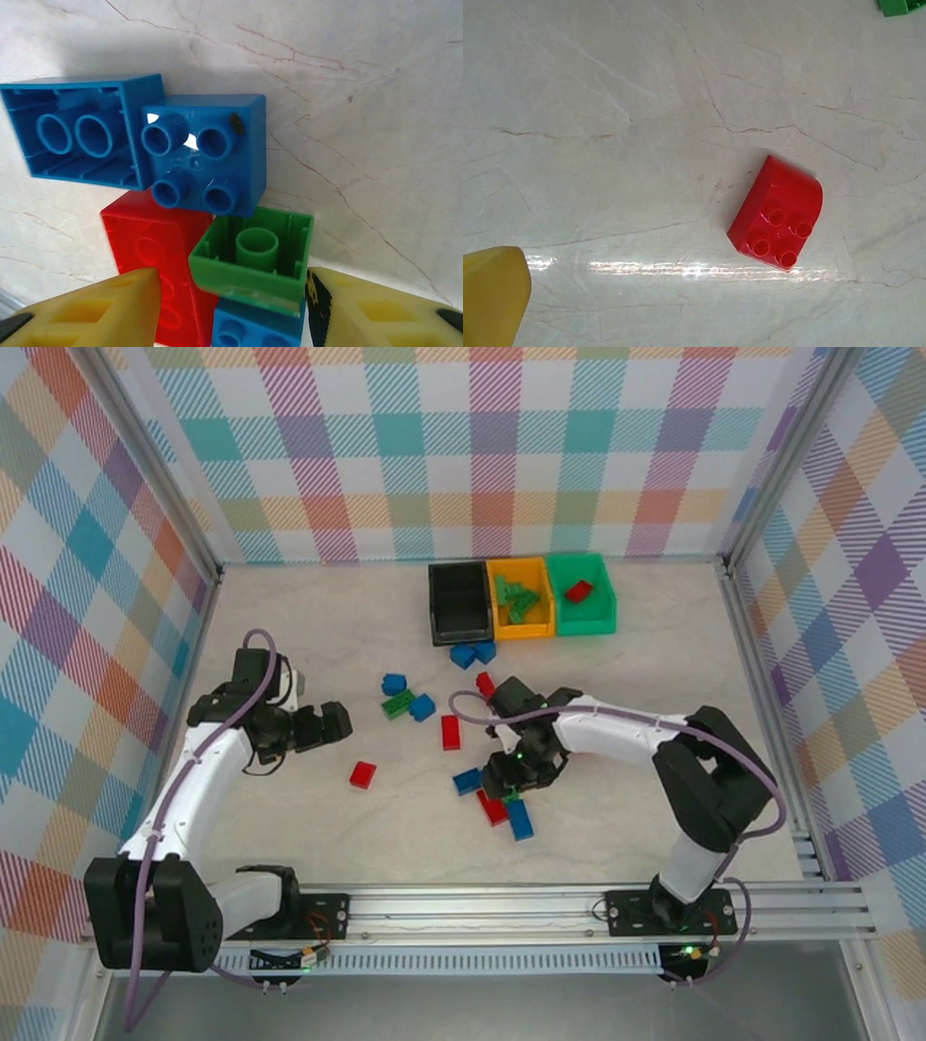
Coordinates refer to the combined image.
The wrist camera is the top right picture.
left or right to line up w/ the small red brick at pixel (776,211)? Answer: Right.
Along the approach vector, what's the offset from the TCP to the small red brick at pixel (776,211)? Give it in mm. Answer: Roughly 89 mm.
